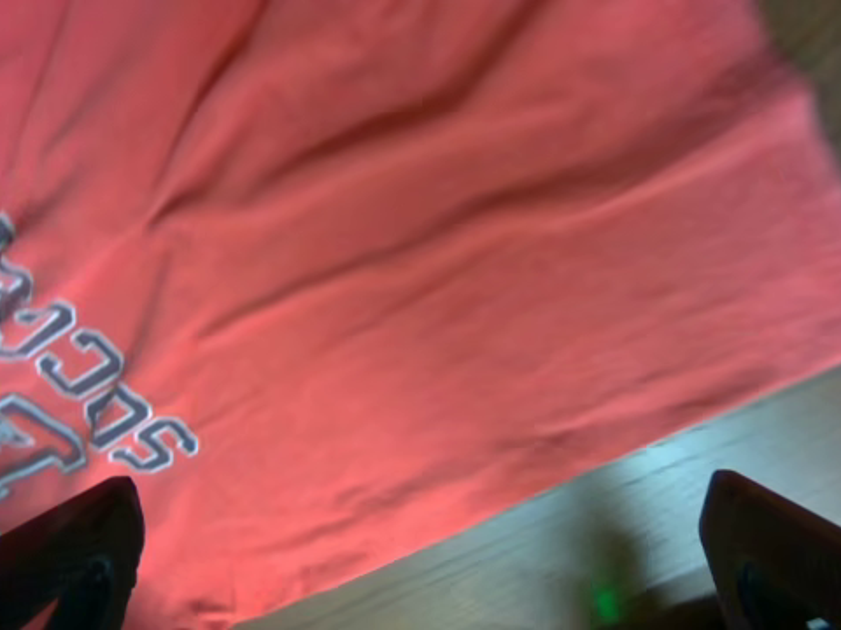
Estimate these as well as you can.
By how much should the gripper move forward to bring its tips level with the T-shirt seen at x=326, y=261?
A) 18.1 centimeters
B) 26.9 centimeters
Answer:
A) 18.1 centimeters
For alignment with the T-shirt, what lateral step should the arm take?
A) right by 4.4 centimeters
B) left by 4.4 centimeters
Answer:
B) left by 4.4 centimeters
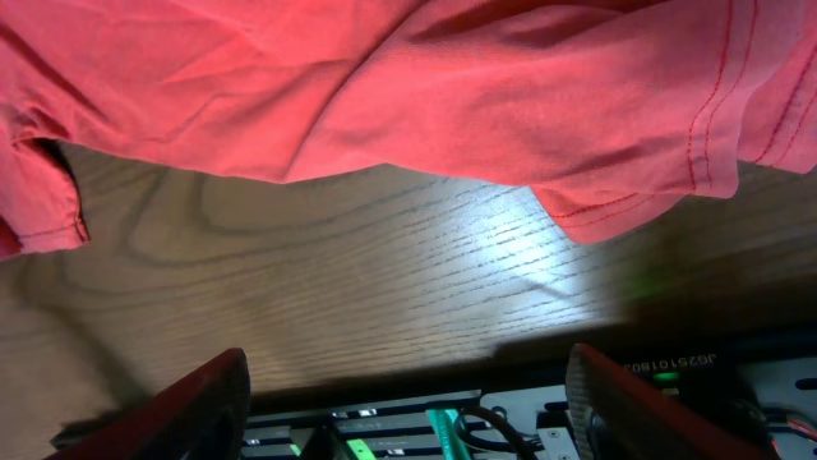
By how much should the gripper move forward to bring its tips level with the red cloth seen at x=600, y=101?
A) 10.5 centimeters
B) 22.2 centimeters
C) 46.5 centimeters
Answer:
A) 10.5 centimeters
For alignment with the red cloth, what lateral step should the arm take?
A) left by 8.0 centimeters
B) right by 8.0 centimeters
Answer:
B) right by 8.0 centimeters
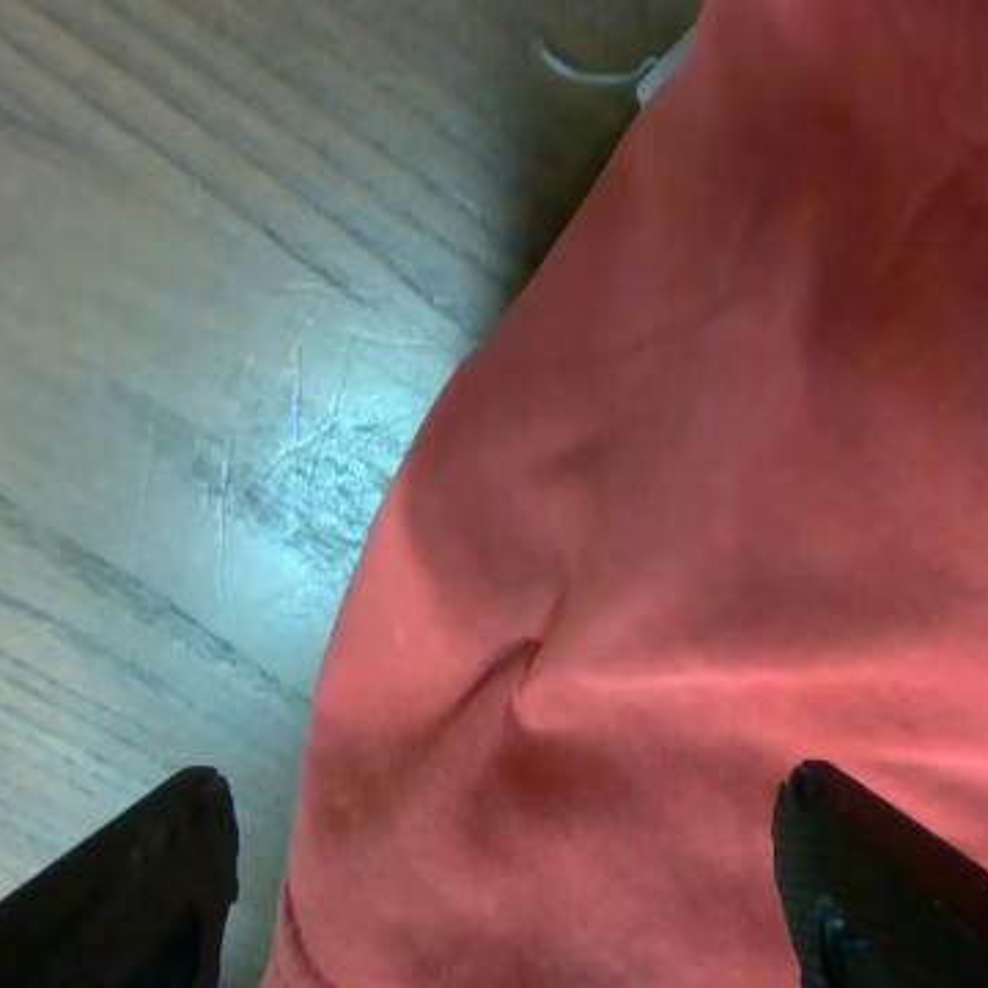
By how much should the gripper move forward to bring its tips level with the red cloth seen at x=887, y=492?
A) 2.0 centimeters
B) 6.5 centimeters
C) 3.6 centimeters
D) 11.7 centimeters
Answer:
B) 6.5 centimeters
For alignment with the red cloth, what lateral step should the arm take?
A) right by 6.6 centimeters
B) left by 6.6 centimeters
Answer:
A) right by 6.6 centimeters
